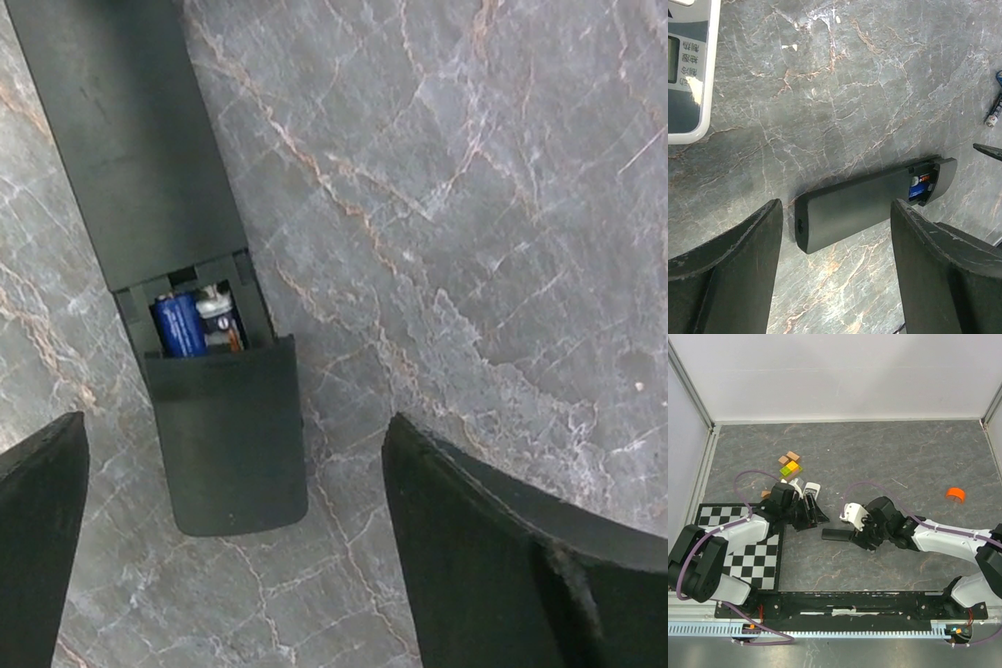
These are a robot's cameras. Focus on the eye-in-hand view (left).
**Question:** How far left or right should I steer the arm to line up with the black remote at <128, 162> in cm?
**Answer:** 2.6 to the left

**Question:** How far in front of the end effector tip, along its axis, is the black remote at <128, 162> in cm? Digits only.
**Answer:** 5.1

